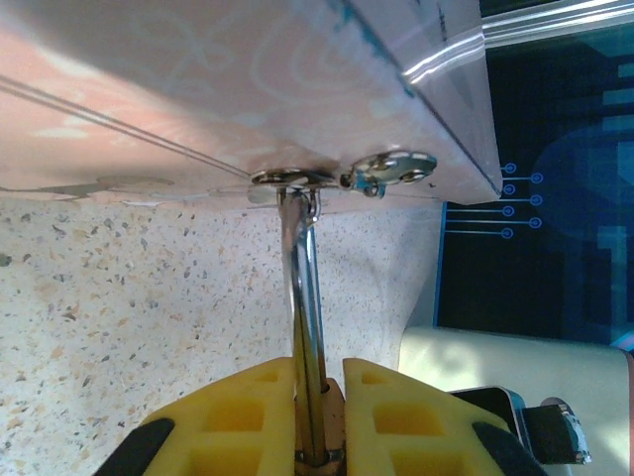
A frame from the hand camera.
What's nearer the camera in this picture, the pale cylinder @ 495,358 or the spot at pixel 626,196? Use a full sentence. Checking the pale cylinder @ 495,358 against the spot at pixel 626,196, the one with less depth is the pale cylinder @ 495,358.
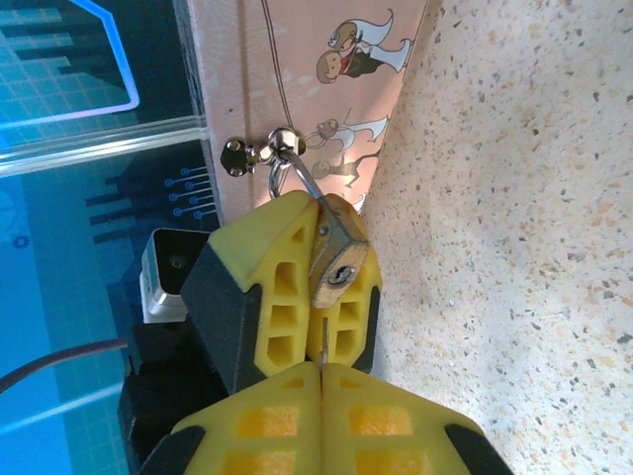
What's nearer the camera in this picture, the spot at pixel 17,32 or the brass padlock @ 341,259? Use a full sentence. Checking the spot at pixel 17,32 against the brass padlock @ 341,259, the one with less depth is the brass padlock @ 341,259.
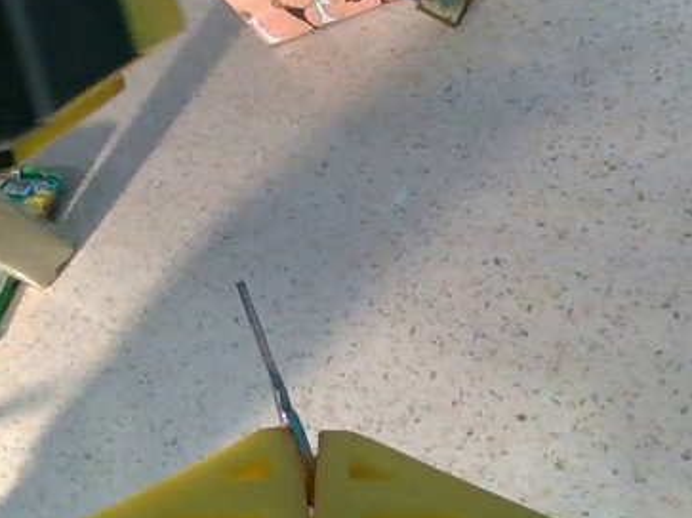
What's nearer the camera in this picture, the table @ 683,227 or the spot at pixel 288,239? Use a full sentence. Checking the table @ 683,227 against the spot at pixel 288,239, the one with less depth is the table @ 683,227.
